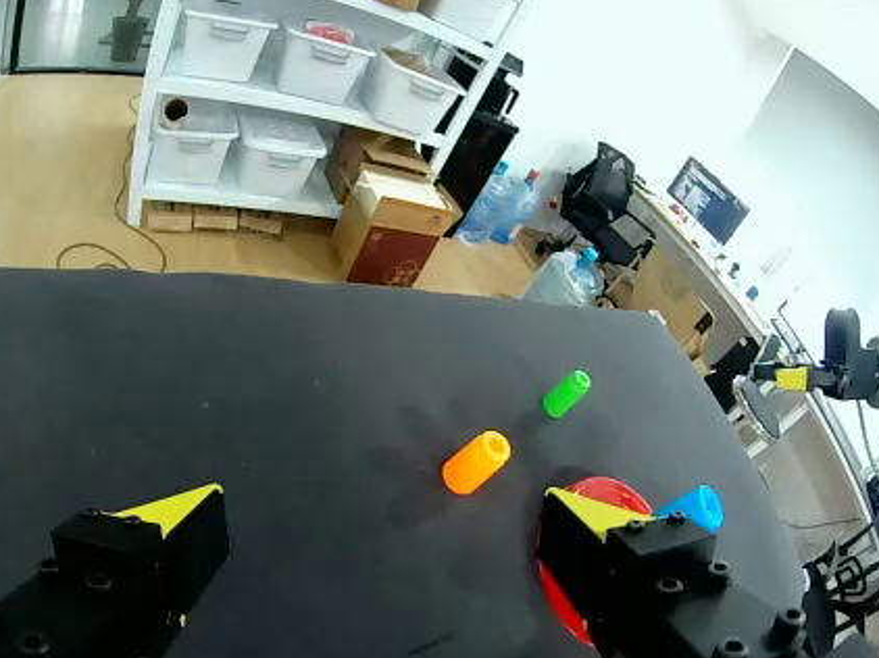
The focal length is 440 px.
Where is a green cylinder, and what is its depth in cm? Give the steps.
Location: (573, 388)
Endpoints: (547, 411), (588, 375)
Apparent size = √((588 − 547)² + (411 − 375)²) = 55 px
Real size ≈ 5.8 cm
Depth = focal length × real size ÷ apparent size = 440 × 5.8 ÷ 55 = 46.4 cm
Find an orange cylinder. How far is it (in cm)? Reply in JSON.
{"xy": [486, 452], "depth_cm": 31.2}
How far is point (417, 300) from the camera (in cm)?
47.2
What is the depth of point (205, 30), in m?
1.059
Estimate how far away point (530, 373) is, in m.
0.477
